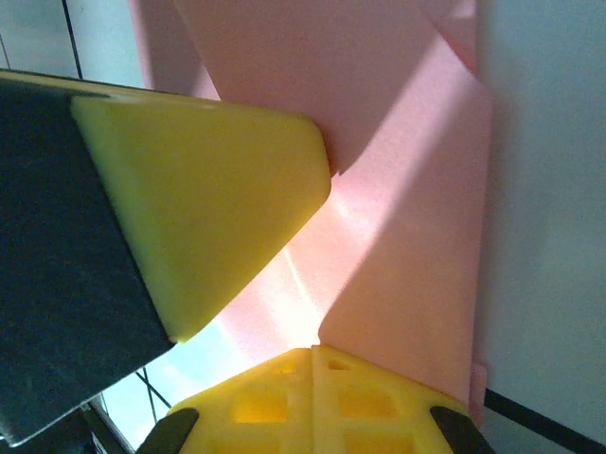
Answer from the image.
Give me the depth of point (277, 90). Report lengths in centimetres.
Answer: Approximately 7.7 centimetres
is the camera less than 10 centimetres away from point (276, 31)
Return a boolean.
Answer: True
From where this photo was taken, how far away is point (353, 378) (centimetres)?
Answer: Approximately 7.3 centimetres
